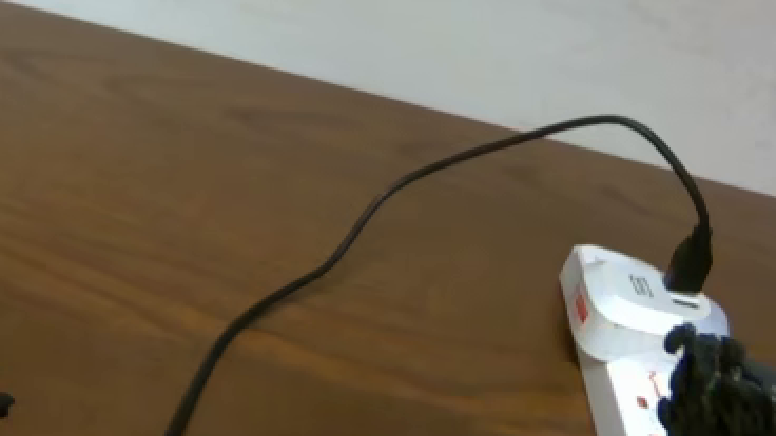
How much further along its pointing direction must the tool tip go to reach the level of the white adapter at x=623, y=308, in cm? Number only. 19.8
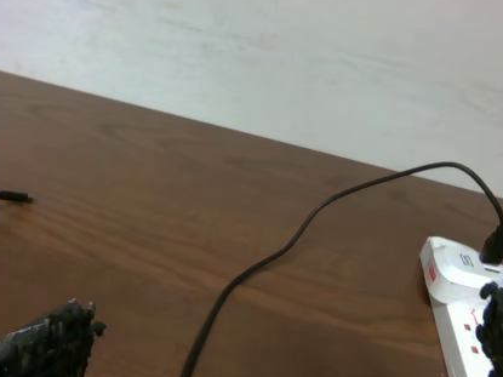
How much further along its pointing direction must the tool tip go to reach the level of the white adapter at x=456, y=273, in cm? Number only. 19.8
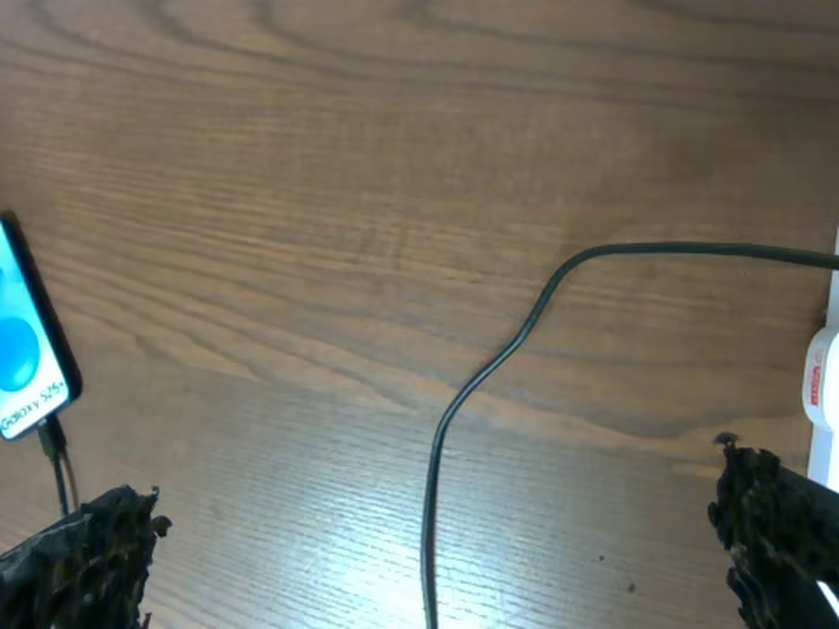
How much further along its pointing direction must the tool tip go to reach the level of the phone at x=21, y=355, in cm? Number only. 28.2
